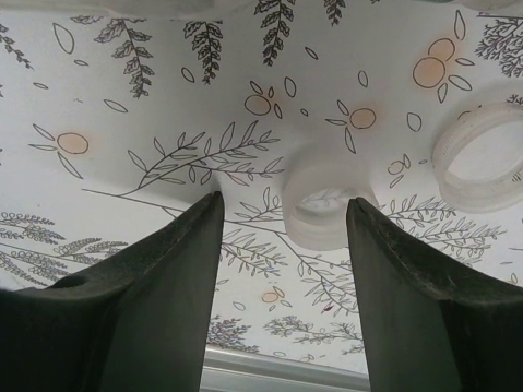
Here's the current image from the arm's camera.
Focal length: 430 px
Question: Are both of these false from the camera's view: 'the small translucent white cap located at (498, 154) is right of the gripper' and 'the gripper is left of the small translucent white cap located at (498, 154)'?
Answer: no

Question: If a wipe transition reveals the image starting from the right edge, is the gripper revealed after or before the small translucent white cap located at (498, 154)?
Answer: after

